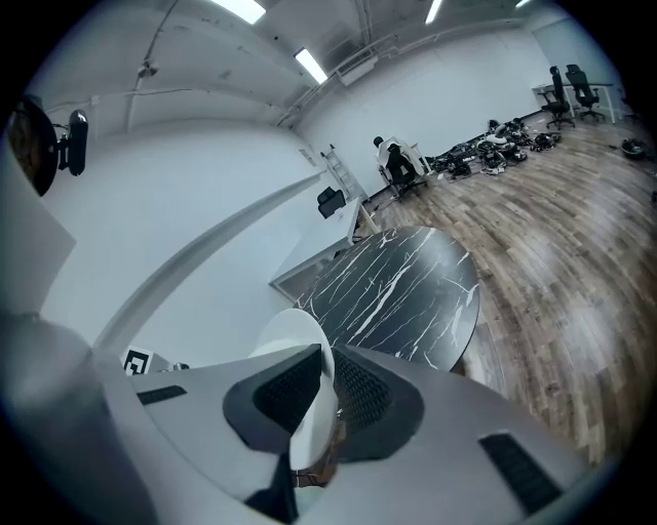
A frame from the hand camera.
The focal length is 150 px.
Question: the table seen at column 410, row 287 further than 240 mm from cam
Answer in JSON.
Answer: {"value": true}

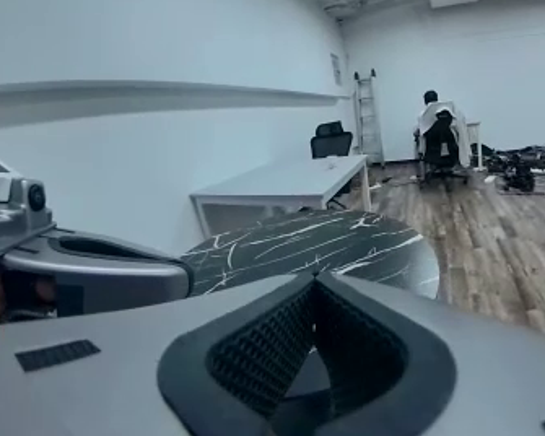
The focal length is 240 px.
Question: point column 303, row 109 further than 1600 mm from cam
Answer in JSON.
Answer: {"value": true}

